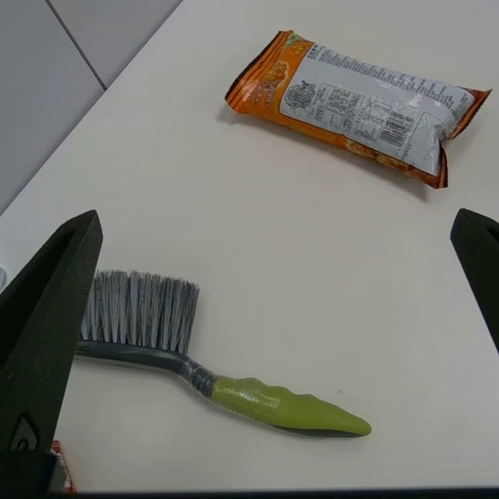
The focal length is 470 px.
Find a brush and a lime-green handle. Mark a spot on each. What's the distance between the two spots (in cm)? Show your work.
Brush: pixel (136, 328), depth: about 36.3 cm
Lime-green handle: pixel (265, 402), depth: about 33.7 cm
Gap across the image: about 11.1 cm
Depth gap = 36.3 - 33.7 = 2.6 cm
Straight-line distance = sqrt(gap across the image^2 + depth gap^2) = sqrt(11.1^2 + 2.6^2) = 11.4 cm
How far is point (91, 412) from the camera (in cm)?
39.0
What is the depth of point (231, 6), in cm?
54.5
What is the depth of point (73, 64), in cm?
49.1
